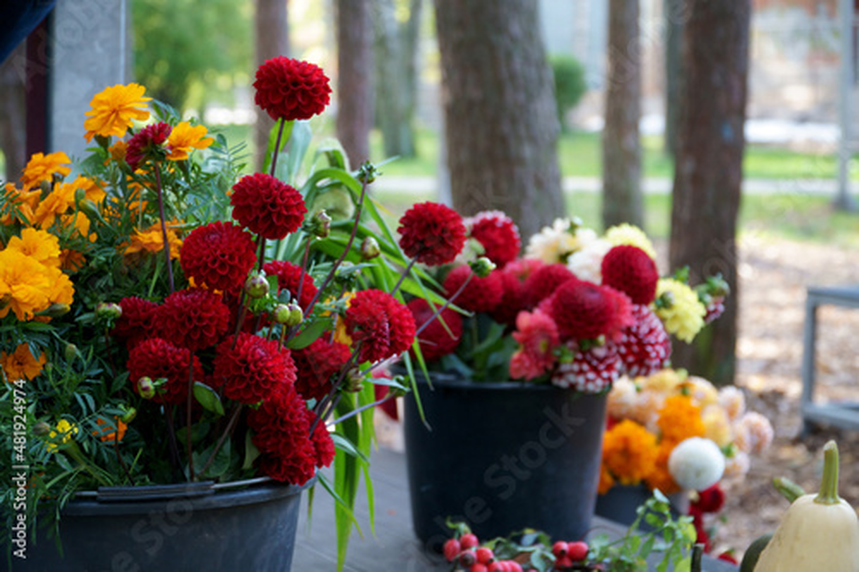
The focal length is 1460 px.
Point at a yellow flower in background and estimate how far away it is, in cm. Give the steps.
Location: (115, 110)
Edges: (85, 134), (145, 90)
Size in the image = √((145 − 85)² + (134 − 90)²) = 74 px
Real size ≈ 8.2 cm
Distance = focal length × real size / size in the image = 1460 × 8.2 / 74 = 161.8 cm
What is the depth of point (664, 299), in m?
2.076
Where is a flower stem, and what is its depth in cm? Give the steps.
Location: (164, 225)
Edges: (155, 162), (172, 292)
Size in the image = √((172 − 155)² + (292 − 162)²) = 131 px
Real size ≈ 14.0 cm
Distance = focal length × real size / size in the image = 1460 × 14.0 / 131 = 156.0 cm
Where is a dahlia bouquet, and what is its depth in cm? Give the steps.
Location: (560, 308)
Edges: (409, 308), (722, 301)
Size in the image = √((722 − 409)² + (308 − 301)²) = 313 px
Real size ≈ 43.7 cm
Distance = focal length × real size / size in the image = 1460 × 43.7 / 313 = 203.8 cm
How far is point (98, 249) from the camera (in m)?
1.612
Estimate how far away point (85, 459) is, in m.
1.535
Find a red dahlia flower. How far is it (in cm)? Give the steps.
Location: (586, 311)
Edges: (542, 306), (631, 318)
Size in the image = √((631 − 542)² + (318 − 306)²) = 90 px
Real size ≈ 11.9 cm
Distance = focal length × real size / size in the image = 1460 × 11.9 / 90 = 193.0 cm
